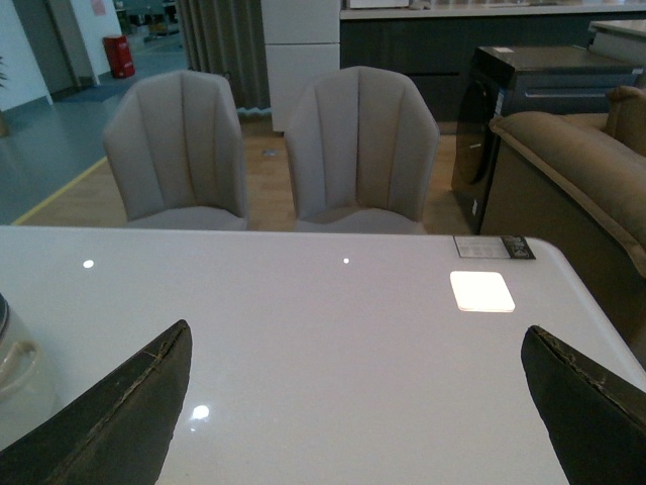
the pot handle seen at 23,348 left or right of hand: Left.
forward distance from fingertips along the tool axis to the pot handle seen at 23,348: 22.0 centimetres.
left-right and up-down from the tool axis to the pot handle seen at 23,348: 31.1 centimetres to the left / 22.0 centimetres down.
